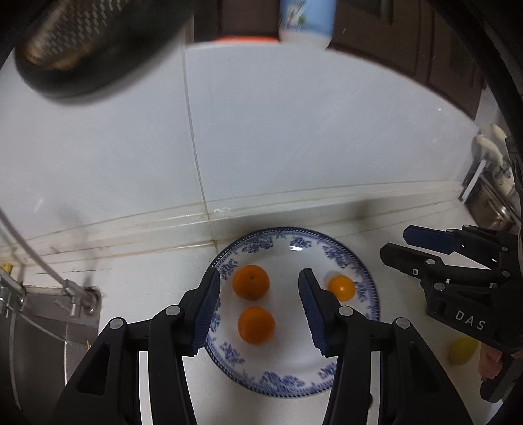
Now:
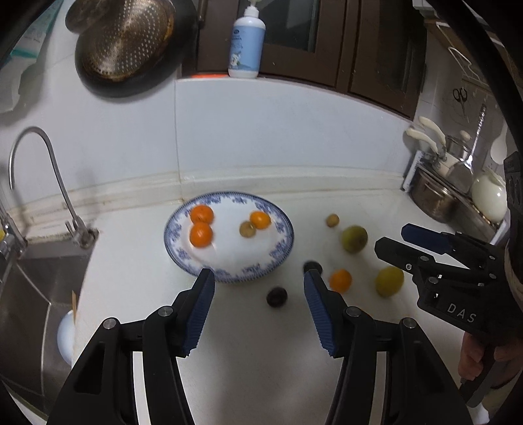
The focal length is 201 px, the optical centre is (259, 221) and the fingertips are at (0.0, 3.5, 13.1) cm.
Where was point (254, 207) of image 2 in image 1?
[322, 253]
